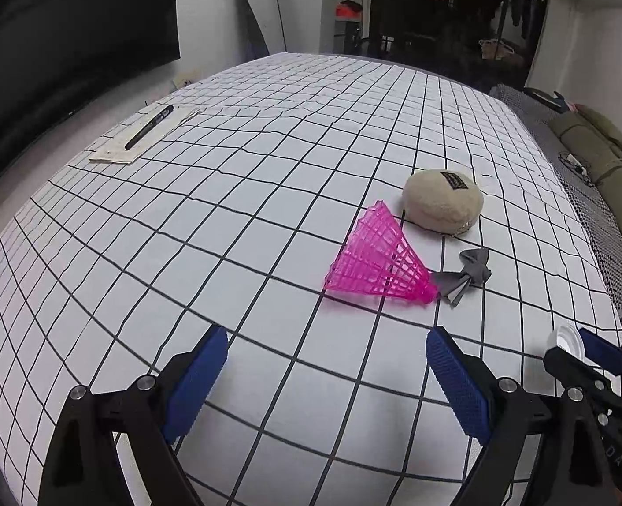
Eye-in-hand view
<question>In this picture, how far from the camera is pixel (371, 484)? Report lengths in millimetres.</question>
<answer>The distance from the camera to pixel (371, 484) is 99 mm.</answer>
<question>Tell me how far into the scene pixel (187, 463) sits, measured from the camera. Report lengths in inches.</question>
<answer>In this image, the depth of pixel (187, 463) is roughly 4.0 in.</answer>
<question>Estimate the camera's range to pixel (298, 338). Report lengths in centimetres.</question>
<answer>Pixel (298, 338) has a depth from the camera of 15.5 cm.</answer>
